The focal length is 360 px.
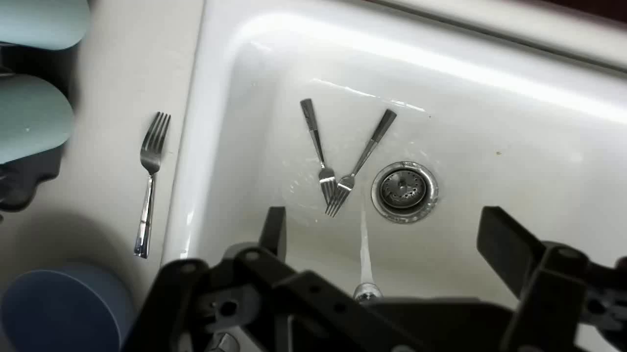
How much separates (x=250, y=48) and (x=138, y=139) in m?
0.18

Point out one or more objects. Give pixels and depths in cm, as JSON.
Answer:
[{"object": "drain", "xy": [404, 187], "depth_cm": 59.9}, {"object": "counter", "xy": [123, 58], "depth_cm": 42.5}, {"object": "blue bowl", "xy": [61, 313], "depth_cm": 53.2}]

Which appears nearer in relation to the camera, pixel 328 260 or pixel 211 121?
pixel 211 121

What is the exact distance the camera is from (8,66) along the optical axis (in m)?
0.41

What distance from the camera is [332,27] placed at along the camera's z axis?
38.3 cm

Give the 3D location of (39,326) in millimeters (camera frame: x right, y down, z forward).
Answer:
(-390, 211, 510)

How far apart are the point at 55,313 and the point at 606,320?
649mm

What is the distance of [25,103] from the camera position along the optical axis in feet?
1.20

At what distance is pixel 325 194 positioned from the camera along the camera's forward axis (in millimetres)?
616

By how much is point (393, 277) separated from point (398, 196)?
149mm

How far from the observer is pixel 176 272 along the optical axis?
0.341ft

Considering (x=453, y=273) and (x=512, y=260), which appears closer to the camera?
(x=512, y=260)

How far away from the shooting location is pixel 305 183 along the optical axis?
2.024ft

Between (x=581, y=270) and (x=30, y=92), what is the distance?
481mm

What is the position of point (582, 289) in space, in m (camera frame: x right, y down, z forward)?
(0.067, 0.028, 0.091)

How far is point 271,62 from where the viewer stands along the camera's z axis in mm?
528

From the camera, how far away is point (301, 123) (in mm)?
594

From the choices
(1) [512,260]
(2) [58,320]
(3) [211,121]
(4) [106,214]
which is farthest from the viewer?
(2) [58,320]
